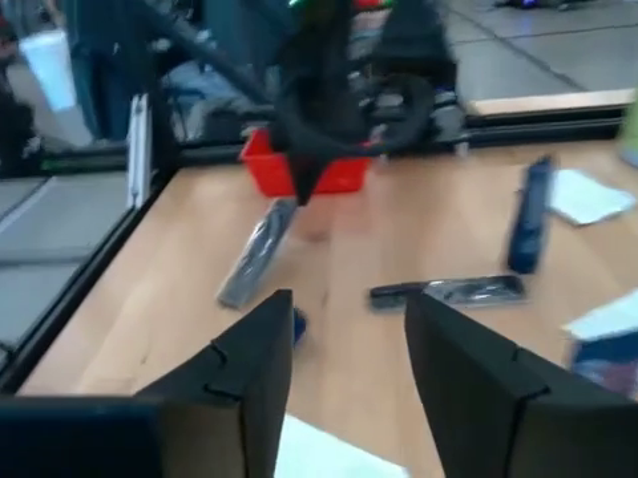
1. Checking: how far is pixel 47,174 from my camera right now (mm)?
Its depth is about 653 millimetres.
2. Checking: how far is pixel 97,291 from my camera right now (mm)?
Its depth is about 413 millimetres.
3. Checking: how far is pixel 492,48 from my camera right now (mm)?
Its depth is about 4008 millimetres.
4. Checking: how far is pixel 134,264 from my camera right now (mm)?
Its depth is about 443 millimetres.
5. Checking: how far is pixel 318,328 from my camera right now (mm)?
Its depth is about 345 millimetres.
